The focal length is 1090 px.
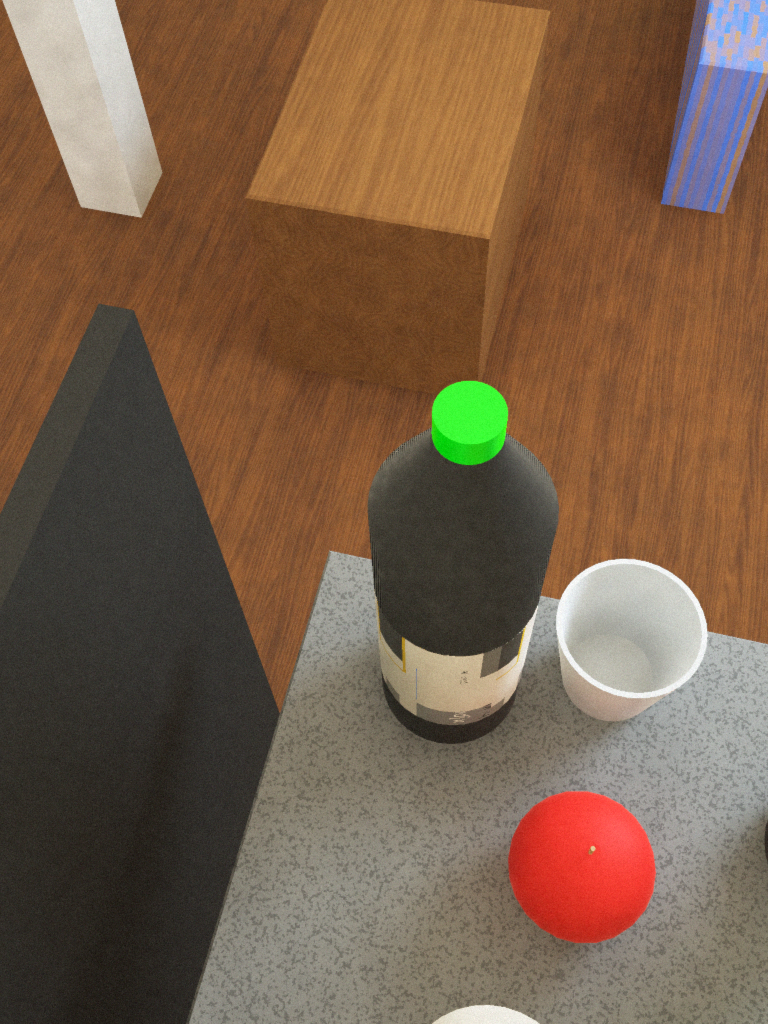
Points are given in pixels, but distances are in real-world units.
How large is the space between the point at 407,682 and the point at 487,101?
117.9 cm

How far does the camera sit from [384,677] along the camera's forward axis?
0.660m

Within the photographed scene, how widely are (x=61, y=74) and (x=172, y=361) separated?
48.1 centimetres

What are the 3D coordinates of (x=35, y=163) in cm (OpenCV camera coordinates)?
(-66.3, -66.3, 207.3)

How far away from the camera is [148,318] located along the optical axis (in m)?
1.890

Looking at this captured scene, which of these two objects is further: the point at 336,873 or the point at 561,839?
the point at 336,873

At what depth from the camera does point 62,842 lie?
62.8cm

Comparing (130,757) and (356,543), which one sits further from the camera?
(356,543)

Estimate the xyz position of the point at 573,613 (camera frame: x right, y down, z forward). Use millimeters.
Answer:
(116, 62, 668)

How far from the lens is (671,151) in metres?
1.985

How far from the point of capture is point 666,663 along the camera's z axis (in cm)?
67.6

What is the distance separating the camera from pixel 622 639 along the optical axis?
2.332ft

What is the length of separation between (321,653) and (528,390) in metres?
1.154

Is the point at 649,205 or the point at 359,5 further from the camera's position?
the point at 649,205

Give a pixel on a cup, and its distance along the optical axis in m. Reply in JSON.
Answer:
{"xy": [627, 637], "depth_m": 0.709}

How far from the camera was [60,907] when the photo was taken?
646 mm

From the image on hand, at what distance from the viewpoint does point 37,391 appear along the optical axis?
5.982ft

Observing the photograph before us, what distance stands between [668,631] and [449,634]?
0.206 metres
